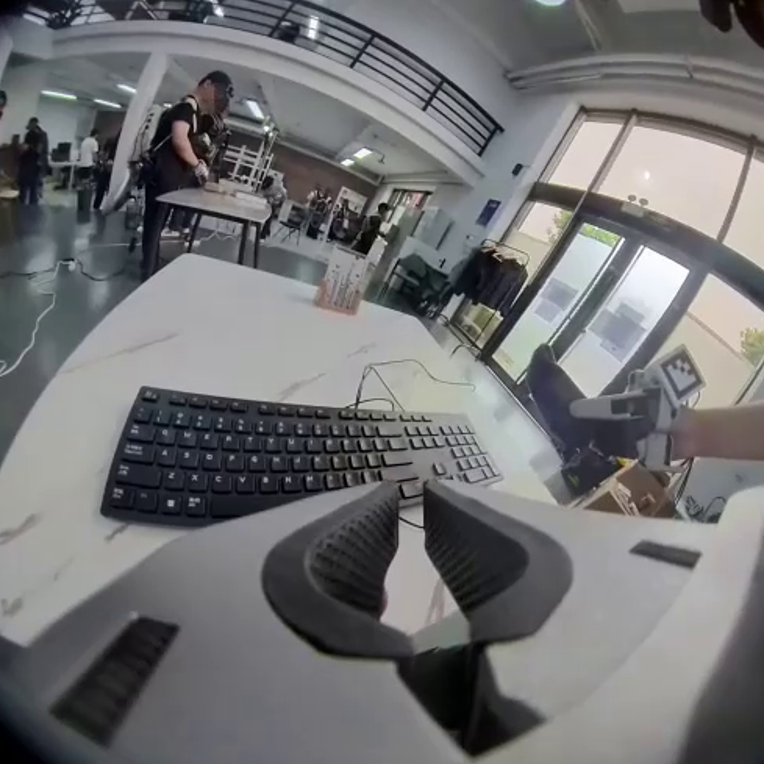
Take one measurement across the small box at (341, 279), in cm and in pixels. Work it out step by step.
True span ≈ 9.7 cm
Opposite edges: (325, 274), (365, 287)
Apparent span = √((365 − 325)² + (287 − 274)²) = 42 px
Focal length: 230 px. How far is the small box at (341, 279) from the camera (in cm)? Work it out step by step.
Depth = focal length × true span ÷ apparent span = 230 × 9.7 ÷ 42 = 53.1 cm
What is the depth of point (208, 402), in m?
0.176
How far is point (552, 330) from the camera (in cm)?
257.6
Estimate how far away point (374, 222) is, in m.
4.492
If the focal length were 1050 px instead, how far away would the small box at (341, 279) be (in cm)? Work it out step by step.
Depth = focal length × true span ÷ apparent span = 1050 × 9.7 ÷ 42 = 242.5 cm
